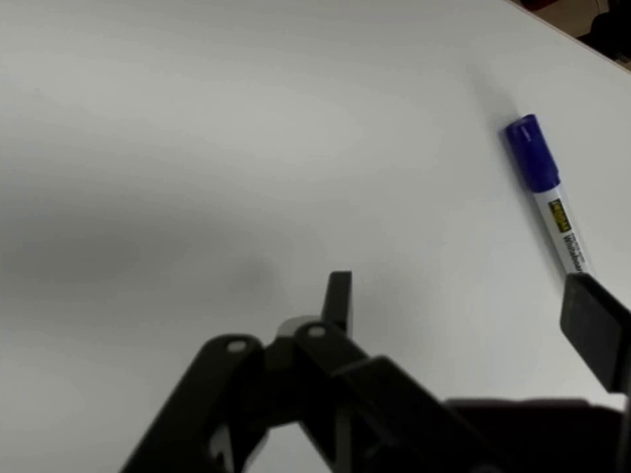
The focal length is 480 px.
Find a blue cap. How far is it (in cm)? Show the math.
Location: (537, 166)
Edges: (517, 120), (547, 190)
Apparent size = √((547 − 517)² + (190 − 120)²) = 76 px
Physical size ≈ 4.0 cm
Depth = focal length × physical size / apparent size = 480 × 4.0 / 76 = 25.3 cm
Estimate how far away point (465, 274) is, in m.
0.247
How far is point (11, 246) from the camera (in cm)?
16.6
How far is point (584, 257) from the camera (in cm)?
27.1
